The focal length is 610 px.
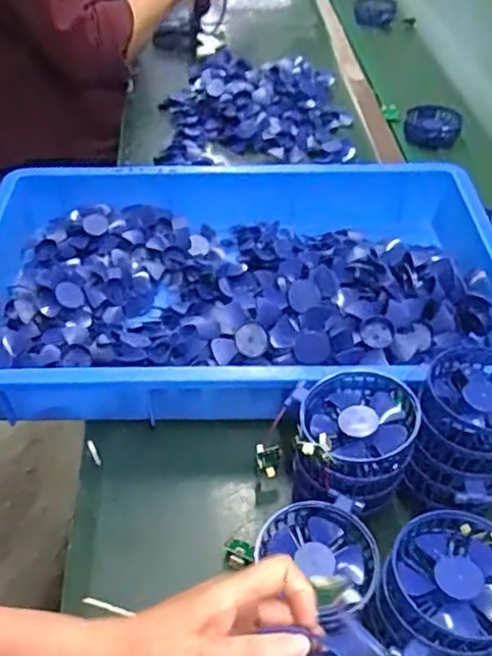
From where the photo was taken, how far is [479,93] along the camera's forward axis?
154.1 cm

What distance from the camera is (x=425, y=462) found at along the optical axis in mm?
475

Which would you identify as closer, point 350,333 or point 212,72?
point 350,333

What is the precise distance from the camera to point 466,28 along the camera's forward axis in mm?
1606

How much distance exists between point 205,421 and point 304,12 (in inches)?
45.30

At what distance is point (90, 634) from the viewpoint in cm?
33.0

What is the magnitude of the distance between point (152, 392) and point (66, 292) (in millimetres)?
182

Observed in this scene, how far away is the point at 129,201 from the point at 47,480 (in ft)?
1.484

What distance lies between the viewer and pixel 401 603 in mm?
377

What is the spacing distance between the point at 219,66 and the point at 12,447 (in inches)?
27.76

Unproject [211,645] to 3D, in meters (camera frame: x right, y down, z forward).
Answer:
(-0.019, 0.177, 0.312)

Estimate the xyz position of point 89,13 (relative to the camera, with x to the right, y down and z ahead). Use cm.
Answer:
(-25.4, -48.1, 106.1)

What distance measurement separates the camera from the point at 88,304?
67.0 centimetres

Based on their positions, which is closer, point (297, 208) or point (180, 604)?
point (180, 604)

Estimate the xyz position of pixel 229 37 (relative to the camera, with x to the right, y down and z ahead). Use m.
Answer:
(-0.043, -0.569, 1.377)

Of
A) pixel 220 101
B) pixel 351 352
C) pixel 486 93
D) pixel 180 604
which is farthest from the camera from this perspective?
pixel 486 93

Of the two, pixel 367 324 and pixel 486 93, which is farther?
pixel 486 93

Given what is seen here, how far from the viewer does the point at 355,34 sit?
1.618 meters

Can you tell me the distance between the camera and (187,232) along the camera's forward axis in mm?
810

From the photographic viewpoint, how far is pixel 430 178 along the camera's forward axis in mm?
815

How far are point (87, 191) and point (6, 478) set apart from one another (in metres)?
0.462

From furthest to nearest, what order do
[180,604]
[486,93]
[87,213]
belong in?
[486,93], [87,213], [180,604]

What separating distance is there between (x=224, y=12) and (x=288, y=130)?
0.463 meters
